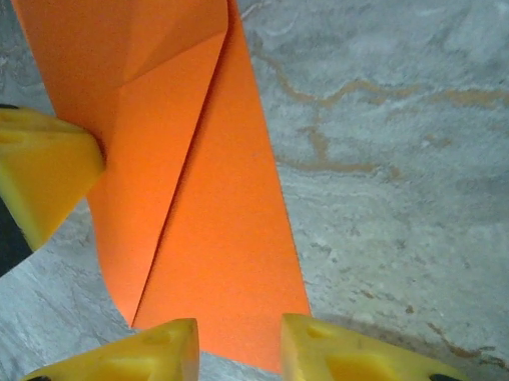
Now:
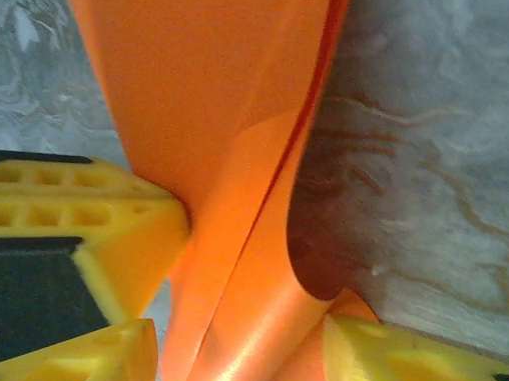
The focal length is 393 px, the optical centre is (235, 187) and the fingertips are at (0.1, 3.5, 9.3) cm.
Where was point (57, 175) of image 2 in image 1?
out of view
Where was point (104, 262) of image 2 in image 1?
[15, 172]
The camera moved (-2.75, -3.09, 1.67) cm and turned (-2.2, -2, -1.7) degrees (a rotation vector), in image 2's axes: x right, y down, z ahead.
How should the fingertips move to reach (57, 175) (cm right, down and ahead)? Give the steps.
Match in image 1: out of view, so can't triangulate
Depth: about 12.4 cm
Right of the camera = (x - centre x) * depth / focal length = (57 - 235) * 12.4 / 393 = -5.6 cm
Down from the camera = (y - centre y) * depth / focal length = (175 - 187) * 12.4 / 393 = -0.4 cm
From the fingertips = (right, down, depth) - fingertips = (-5.6, -0.4, 12.4) - (0.1, 3.5, 9.3) = (-5.7, -3.9, 3.1) cm
If I closed now, would that point be between the fingertips? no
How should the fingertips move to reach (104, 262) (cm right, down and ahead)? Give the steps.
Match in image 1: (15, 172)
Lens distortion: small
Corrected for the turn = (15, 172) rotated by (2.2, 2, 1.7) degrees = (33, 151)
Parallax in y = 151 - 262 = -111 px
Pixels from centre = 151 - 187 = -36 px
Depth = (focal length * move down - pixels from centre * move ahead) / parallax = (393 * (-3.09) - (-36) * 1.67) / (-111) = (-1214.37 - (-60.12)) / (-111) = -1154.25 / (-111) = 10.4 cm
Right of the camera = (x - centre x) * depth / focal length = (104 - 235) * 10.4 / 393 = -3.5 cm
Down from the camera = (y - centre y) * depth / focal length = (262 - 187) * 10.4 / 393 = 2.0 cm
From the fingertips = (right, down, depth) - fingertips = (-3.5, 2.0, 10.4) - (0.1, 3.5, 9.3) = (-3.6, -1.5, 1.1) cm
If I closed now, would that point be between the fingertips? no
